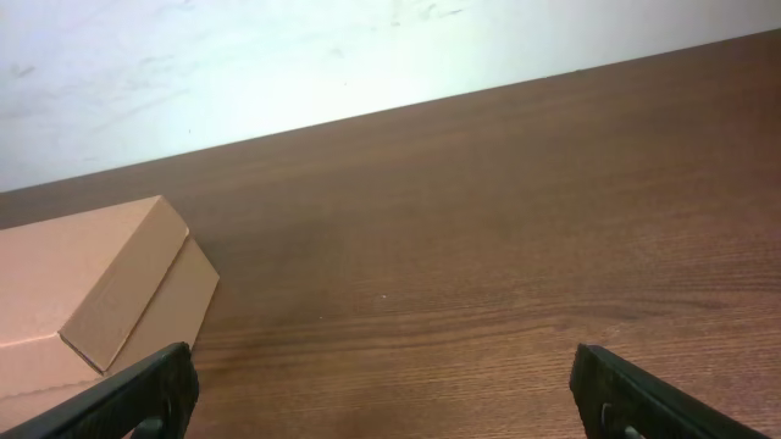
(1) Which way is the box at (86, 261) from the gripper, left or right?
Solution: left
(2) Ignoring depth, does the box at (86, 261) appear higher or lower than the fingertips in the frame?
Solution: higher
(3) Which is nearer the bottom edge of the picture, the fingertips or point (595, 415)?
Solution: point (595, 415)
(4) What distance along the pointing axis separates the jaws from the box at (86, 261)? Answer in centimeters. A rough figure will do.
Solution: 15 cm
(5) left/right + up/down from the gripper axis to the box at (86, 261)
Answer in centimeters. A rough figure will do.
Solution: 20 cm to the left / 6 cm down
